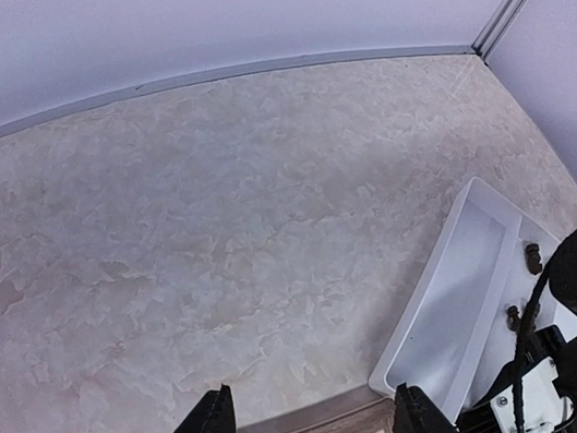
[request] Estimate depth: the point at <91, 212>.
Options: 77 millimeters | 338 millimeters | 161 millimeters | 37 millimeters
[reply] 338 millimeters
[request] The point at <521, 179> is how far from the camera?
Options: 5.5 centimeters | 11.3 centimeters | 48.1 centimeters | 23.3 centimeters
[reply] 48.1 centimeters
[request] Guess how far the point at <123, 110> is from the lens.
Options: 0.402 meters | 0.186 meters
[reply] 0.402 meters
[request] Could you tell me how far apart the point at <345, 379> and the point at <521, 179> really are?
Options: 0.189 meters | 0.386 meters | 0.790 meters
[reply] 0.386 meters
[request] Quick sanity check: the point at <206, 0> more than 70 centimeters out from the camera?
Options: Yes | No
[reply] No
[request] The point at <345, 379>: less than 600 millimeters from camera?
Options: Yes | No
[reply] Yes
